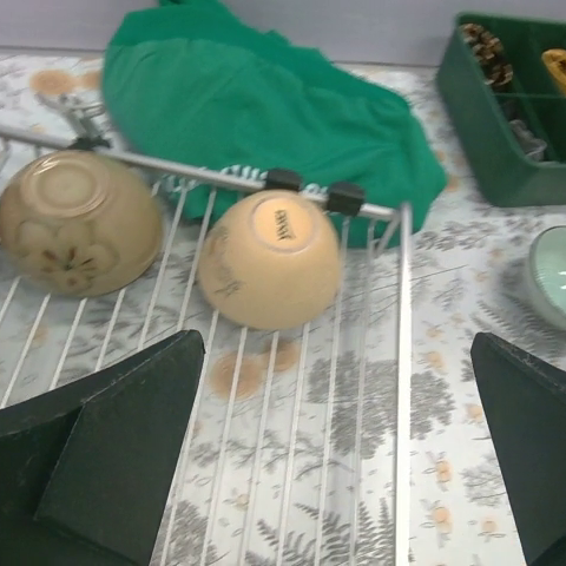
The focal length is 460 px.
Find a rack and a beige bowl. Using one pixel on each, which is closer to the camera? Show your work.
Rack: at (37, 341), depth ≈ 35.1 cm
Beige bowl: at (79, 218), depth ≈ 29.6 cm
Compare the depths: 29.6 < 35.1
Answer: beige bowl
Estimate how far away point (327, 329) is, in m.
0.413
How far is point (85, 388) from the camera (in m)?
0.094
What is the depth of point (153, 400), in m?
0.112
